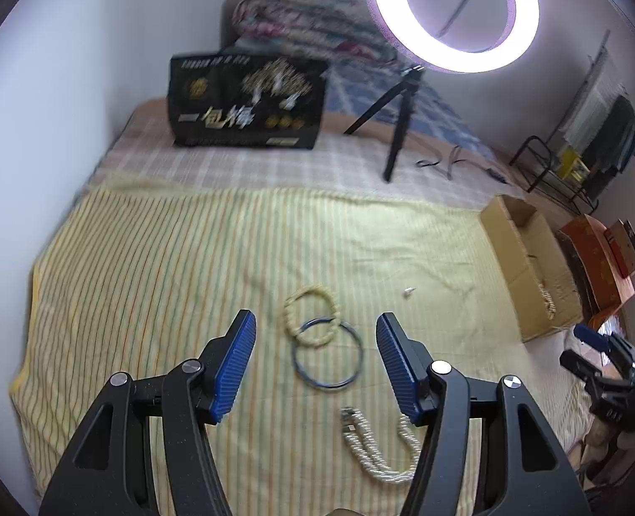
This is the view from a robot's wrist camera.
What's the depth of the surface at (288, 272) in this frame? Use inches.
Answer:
10.5 inches
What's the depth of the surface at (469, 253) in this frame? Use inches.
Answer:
13.8 inches
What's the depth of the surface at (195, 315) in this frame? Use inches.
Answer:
8.6 inches
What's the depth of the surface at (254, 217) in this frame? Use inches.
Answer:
11.5 inches
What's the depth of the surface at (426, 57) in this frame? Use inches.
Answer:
10.5 inches
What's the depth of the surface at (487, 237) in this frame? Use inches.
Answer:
15.2 inches
